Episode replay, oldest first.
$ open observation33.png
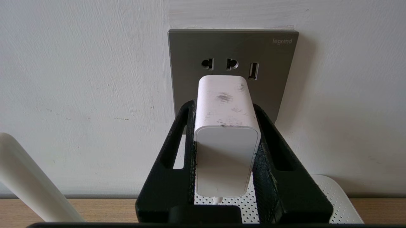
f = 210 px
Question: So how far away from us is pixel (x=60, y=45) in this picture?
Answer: approximately 14.2cm

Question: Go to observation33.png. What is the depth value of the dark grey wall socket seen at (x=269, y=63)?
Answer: approximately 14.5cm

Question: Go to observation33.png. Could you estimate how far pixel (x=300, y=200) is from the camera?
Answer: approximately 6.4cm

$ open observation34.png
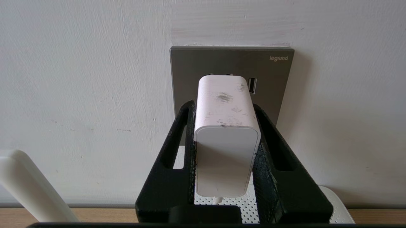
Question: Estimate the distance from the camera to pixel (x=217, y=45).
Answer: approximately 14.2cm

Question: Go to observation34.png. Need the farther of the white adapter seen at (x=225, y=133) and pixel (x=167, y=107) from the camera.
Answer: pixel (x=167, y=107)

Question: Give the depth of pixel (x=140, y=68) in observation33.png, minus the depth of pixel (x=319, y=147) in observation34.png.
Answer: -4.1cm

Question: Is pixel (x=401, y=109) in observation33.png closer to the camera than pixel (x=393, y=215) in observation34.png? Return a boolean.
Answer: true

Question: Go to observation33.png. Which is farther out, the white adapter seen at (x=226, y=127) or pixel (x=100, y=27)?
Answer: pixel (x=100, y=27)

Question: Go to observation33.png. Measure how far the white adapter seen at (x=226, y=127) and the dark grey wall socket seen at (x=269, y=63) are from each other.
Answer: approximately 8.0cm

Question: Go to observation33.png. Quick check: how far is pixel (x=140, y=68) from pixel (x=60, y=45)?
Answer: approximately 5.5cm

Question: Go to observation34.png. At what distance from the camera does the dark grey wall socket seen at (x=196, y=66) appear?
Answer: approximately 14.4cm

